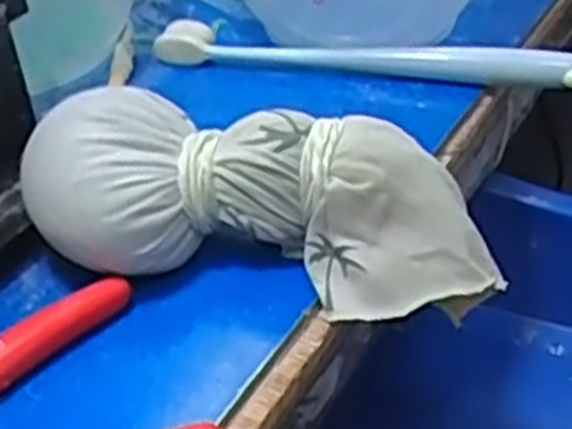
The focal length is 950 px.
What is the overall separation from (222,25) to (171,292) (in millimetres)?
170

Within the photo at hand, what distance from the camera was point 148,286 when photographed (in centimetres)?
30.5

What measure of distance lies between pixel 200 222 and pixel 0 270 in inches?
2.80

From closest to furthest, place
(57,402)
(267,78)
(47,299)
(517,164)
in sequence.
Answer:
(57,402)
(47,299)
(267,78)
(517,164)

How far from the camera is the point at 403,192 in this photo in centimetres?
29.2

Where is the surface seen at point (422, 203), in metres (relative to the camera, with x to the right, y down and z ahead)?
(0.043, -0.003, 0.295)

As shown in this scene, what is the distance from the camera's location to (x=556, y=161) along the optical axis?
112.0 centimetres

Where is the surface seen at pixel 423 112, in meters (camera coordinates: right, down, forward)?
(0.056, -0.042, 0.385)

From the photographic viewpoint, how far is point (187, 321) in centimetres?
29.4

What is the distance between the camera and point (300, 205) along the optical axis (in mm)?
294

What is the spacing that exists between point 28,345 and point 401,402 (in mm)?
206

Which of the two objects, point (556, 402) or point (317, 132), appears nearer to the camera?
point (317, 132)

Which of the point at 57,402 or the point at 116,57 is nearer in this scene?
the point at 57,402

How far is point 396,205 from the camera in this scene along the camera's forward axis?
11.48 inches

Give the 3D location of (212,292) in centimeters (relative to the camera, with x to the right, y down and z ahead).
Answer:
(-2.3, 2.5, 30.4)

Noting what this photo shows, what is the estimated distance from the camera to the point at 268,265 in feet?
1.014

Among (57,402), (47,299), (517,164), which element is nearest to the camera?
(57,402)

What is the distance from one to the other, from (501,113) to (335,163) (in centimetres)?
14.8

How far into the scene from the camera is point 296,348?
0.286 meters

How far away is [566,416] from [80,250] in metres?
0.252

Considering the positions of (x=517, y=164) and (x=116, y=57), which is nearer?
(x=116, y=57)

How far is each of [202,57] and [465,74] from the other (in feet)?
0.370

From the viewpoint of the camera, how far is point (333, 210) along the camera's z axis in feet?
0.950
